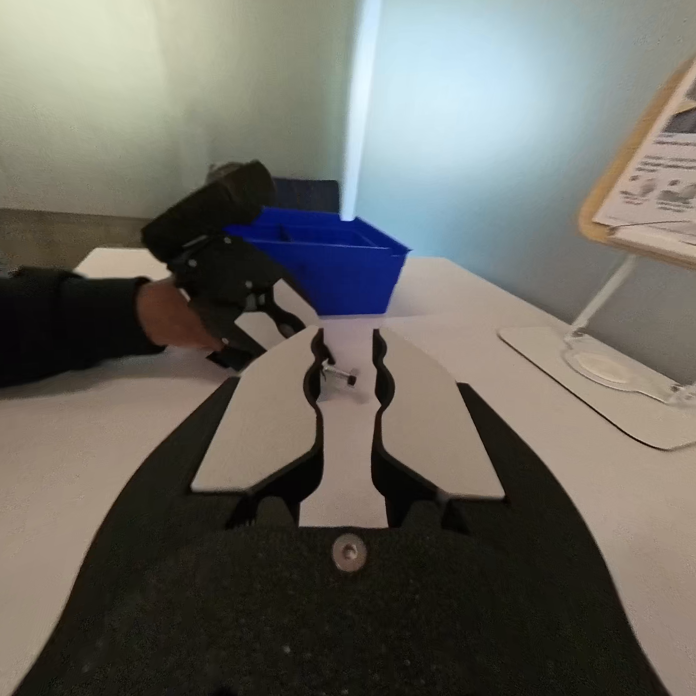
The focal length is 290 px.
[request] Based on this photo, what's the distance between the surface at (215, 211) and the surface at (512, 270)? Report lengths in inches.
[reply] That's roughly 24.9 inches.
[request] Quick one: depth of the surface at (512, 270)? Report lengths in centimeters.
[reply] 62.7 centimeters, roughly.
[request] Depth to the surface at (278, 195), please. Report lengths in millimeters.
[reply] Around 1059 millimeters.
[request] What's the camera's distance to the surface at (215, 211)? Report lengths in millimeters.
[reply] The camera is 174 millimeters from the surface at (215, 211).
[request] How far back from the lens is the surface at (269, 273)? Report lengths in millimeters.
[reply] Its depth is about 259 millimeters.
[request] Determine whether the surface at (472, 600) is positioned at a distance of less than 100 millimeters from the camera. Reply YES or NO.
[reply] YES
